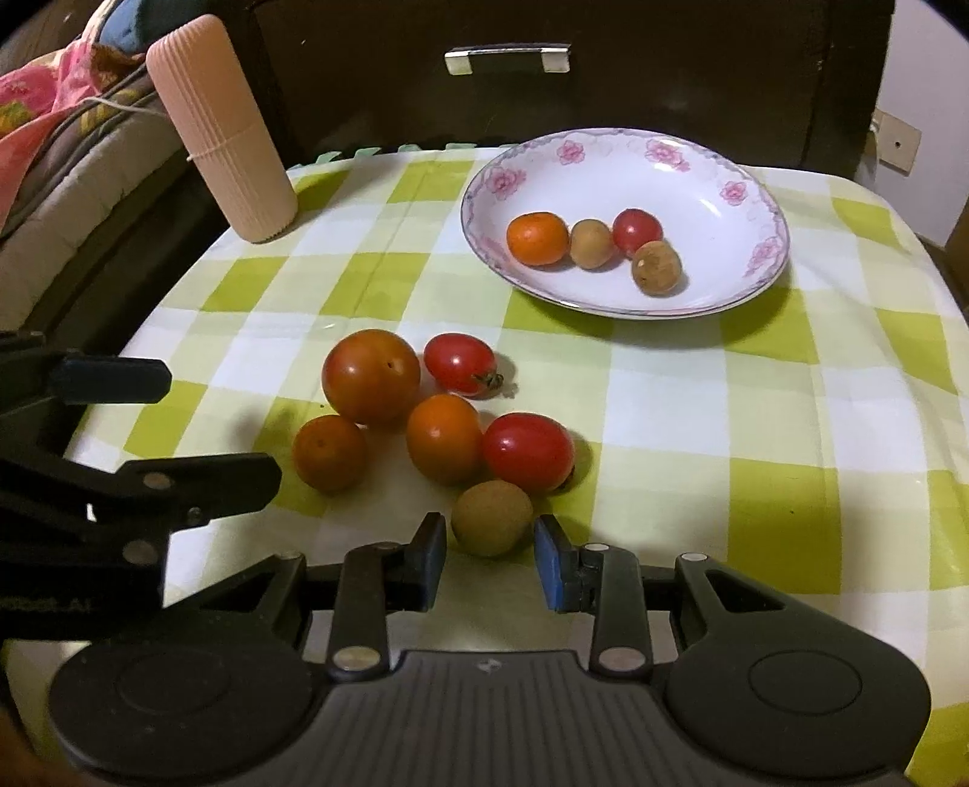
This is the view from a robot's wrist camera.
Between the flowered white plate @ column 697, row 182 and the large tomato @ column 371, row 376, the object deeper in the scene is the flowered white plate.
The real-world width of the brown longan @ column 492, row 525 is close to 0.030 m.
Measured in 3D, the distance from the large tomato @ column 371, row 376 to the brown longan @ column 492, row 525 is 0.078 m.
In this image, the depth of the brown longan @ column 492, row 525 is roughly 0.153 m.
